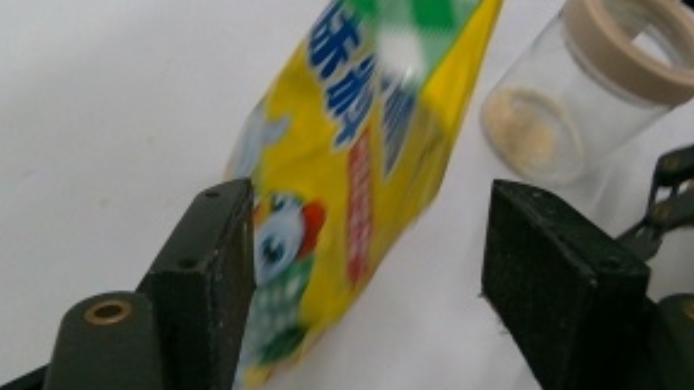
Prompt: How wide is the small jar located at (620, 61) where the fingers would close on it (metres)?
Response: The true width of the small jar located at (620, 61) is 0.071 m.

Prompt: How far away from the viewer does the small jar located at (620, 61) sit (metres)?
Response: The distance from the camera to the small jar located at (620, 61) is 0.245 m.

